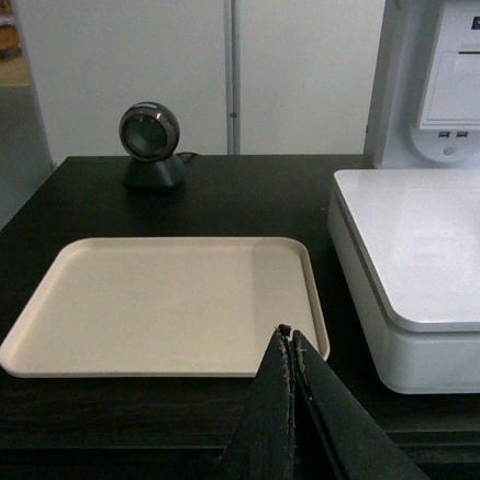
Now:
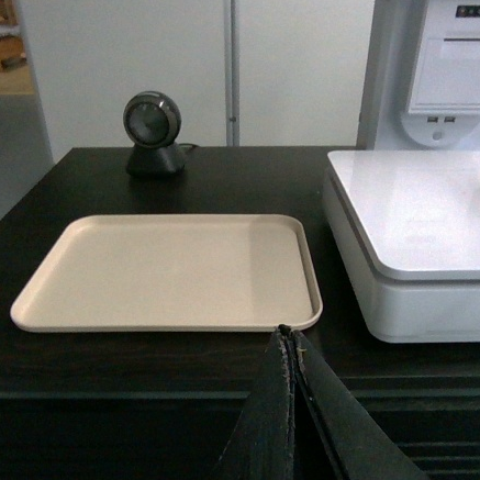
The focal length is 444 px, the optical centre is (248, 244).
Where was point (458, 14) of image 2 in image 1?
[474, 26]
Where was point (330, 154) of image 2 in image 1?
[336, 173]
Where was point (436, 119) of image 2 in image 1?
[448, 134]
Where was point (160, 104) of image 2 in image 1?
[158, 116]
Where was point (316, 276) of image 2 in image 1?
[322, 309]
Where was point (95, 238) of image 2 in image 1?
[88, 265]
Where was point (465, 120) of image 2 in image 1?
[478, 135]
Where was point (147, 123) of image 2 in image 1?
[144, 135]
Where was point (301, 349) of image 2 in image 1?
on the gripper
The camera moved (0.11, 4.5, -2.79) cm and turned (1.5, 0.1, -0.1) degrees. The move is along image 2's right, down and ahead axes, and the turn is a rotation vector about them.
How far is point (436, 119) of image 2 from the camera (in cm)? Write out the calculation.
In image 1: (448, 134)
Lens distortion: small
With the camera's turn undone = (448, 134) rotated by (-1.5, -0.1, 0.1) degrees = (446, 147)
Disparity in y = 147 − 119 = 28 px
Pixels from centre = 147 − 244 = -97 px
Depth = (focal length × move down − pixels from centre × move ahead) ÷ disparity = (444 × 4.5 − (-97) × (-2.79)) ÷ 28 = (1998 − 270.63) ÷ 28 = 1727.37 ÷ 28 = 61.7 cm
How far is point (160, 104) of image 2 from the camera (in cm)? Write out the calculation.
In image 1: (158, 116)
Lens distortion: small
With the camera's turn undone = (158, 116) rotated by (-1.5, -0.1, 0.1) degrees = (158, 128)
Disparity in y = 128 − 104 = 24 px
Pixels from centre = 128 − 244 = -116 px
Depth = (focal length × move down − pixels from centre × move ahead) ÷ disparity = (444 × 4.5 − (-116) × (-2.79)) ÷ 24 = (1998 − 323.64) ÷ 24 = 1674.36 ÷ 24 = 69.8 cm
